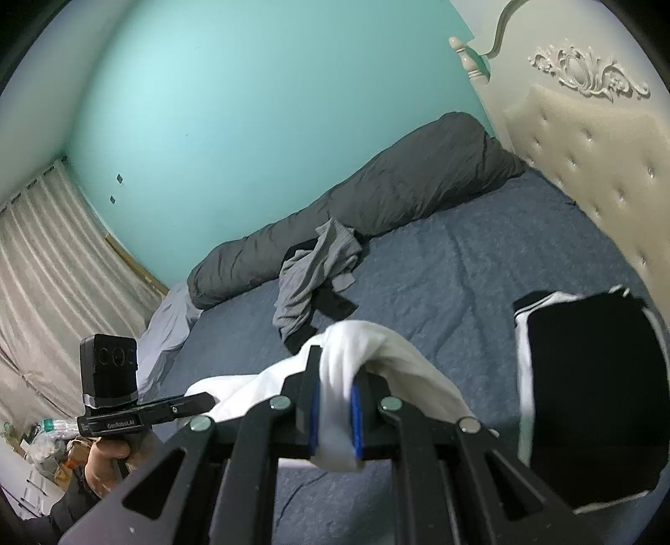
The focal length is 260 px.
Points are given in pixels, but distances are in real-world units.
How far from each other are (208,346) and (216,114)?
1.212 metres

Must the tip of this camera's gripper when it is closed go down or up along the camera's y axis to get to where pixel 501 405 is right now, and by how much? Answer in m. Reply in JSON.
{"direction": "down", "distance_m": 0.170}

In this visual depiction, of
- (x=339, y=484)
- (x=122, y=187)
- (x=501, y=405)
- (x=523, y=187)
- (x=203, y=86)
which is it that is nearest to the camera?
(x=501, y=405)

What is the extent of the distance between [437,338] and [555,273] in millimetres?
330

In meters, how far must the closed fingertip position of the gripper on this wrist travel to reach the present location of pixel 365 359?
0.026

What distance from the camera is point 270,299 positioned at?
1149 mm

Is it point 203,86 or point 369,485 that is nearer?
point 369,485

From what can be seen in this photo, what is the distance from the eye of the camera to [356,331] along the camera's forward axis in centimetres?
11.5

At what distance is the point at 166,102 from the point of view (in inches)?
37.65

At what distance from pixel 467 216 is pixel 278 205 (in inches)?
38.45

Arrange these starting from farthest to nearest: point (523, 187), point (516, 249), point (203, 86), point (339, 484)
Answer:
point (203, 86), point (523, 187), point (516, 249), point (339, 484)

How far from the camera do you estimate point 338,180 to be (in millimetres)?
1189

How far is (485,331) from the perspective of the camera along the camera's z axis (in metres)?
0.485

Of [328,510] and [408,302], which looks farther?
[408,302]

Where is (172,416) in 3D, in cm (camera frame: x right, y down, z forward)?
(-15.8, 12.5, 19.3)

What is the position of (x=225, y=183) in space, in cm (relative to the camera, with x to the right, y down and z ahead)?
(-62.4, -59.9, 130.6)

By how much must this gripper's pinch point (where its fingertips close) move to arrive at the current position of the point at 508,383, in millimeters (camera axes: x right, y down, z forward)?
(319, 138, 246)

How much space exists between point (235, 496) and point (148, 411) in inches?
8.96

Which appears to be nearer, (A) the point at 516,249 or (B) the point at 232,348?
(A) the point at 516,249

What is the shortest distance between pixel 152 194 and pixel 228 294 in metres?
0.972

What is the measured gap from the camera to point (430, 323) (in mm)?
595

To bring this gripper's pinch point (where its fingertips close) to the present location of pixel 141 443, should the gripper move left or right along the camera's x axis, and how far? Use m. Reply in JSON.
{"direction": "left", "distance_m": 0.225}

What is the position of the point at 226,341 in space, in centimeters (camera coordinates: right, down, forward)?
(-50.9, 24.7, 113.0)

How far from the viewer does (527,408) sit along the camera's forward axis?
25.9cm

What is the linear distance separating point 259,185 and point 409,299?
3.393 feet

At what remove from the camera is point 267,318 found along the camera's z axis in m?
1.045

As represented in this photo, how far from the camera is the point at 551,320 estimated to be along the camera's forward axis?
0.297 m
